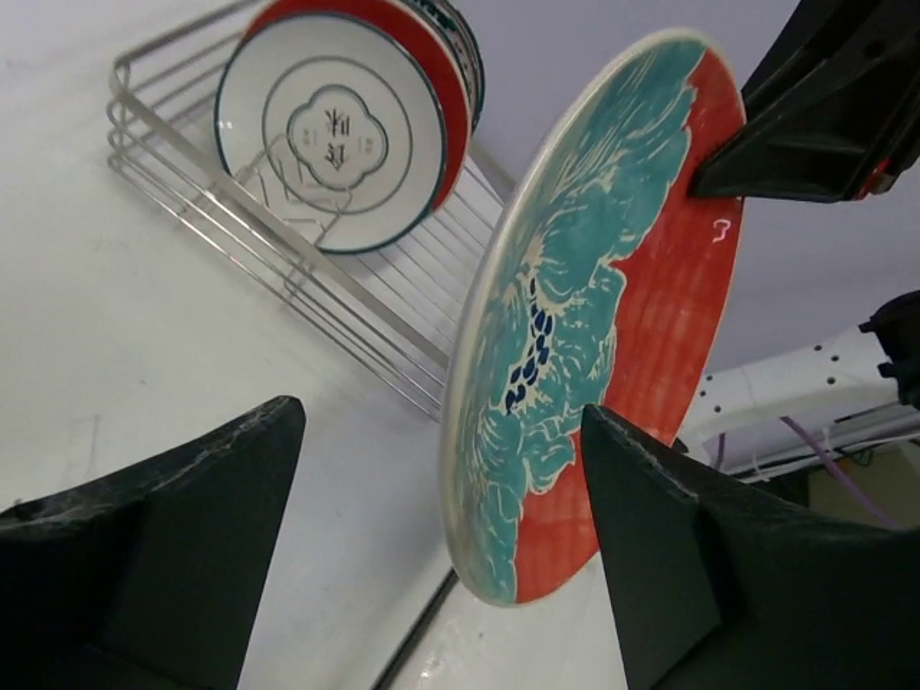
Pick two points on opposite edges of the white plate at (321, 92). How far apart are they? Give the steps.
Physical span ≈ 19.6 cm
Opposite edges: (241, 45), (428, 209)
Span in pixels = √((428 - 241)² + (209 - 45)²) = 249 px
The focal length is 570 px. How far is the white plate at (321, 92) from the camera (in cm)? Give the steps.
Distance from the camera = focal length × physical span / span in pixels = 570 × 19.6 / 249 = 44.9 cm
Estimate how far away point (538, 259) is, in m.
0.179
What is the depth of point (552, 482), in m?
0.223
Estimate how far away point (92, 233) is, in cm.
42.2
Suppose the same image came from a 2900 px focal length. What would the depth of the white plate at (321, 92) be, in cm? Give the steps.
Distance from the camera = focal length × physical span / span in pixels = 2900 × 19.6 / 249 = 228.3 cm
